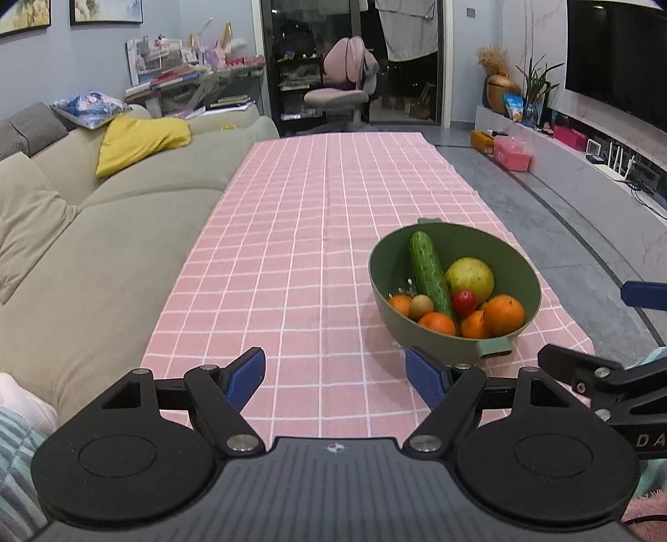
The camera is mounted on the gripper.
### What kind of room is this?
A living room.

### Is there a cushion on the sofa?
Yes, there are several.

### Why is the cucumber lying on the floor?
The cucumber isn't on the floor; it's in the bowl with the fruit.

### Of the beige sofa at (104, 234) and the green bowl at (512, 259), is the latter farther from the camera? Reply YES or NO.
NO

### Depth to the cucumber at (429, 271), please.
From the viewpoint of this photo, the cucumber at (429, 271) is 347 mm away.

